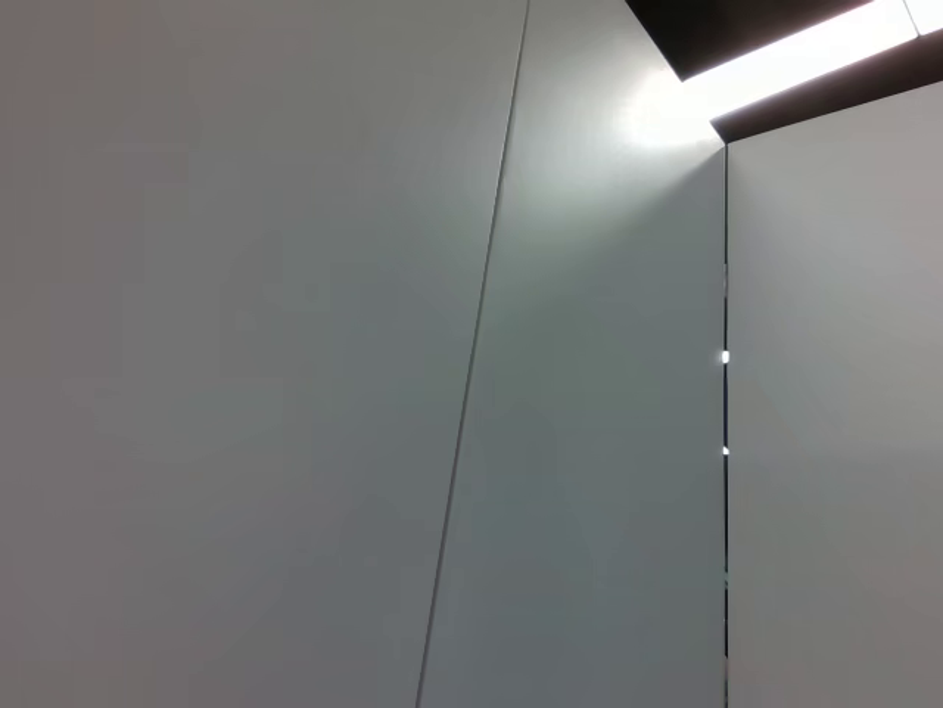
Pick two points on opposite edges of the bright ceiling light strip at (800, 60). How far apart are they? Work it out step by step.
True size ~ 11.1 cm
Edges: (790, 35), (808, 79)
Size in the image = sqrt((808 - 790)**2 + (79 - 35)**2) = 48 px
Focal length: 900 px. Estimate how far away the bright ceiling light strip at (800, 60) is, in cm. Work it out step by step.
Distance from the camera = focal length * true size / size in the image = 900 * 11.1 / 48 = 208.1 cm
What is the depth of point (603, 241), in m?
0.748
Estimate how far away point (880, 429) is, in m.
0.837
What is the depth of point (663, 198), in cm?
87.0
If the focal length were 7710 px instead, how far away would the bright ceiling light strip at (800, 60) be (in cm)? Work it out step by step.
Distance from the camera = focal length * true size / size in the image = 7710 * 11.1 / 48 = 1782.9 cm
